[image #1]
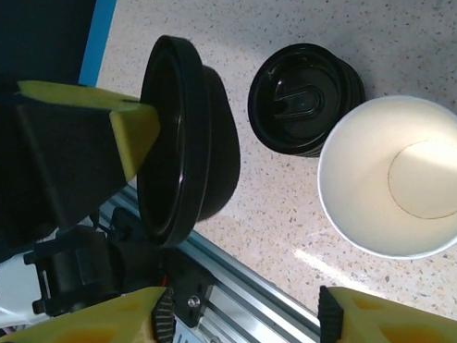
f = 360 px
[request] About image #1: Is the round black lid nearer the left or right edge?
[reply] Right.
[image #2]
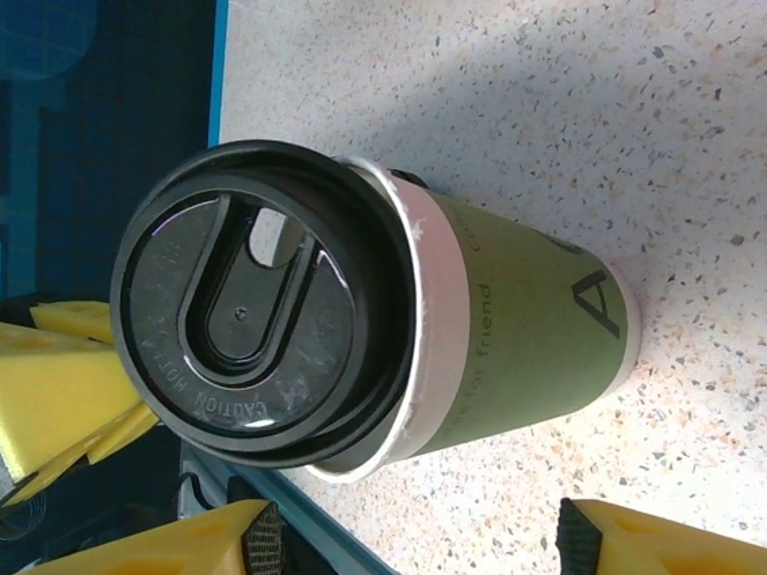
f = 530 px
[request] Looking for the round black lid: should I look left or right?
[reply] Left.
